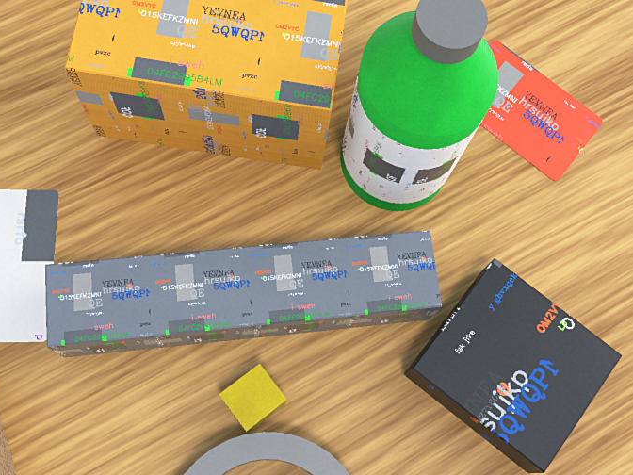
Which one is less deep in the scene, the card near (537, 116) or the box near (239, 293)? Return JSON. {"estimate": "box"}
Distance of the bottle near (417, 102) from the lens? (Unit: cm) Return JSON. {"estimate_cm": 36.6}
Is pixel (512, 57) farther from the camera than pixel (286, 452)? Return JSON. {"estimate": true}
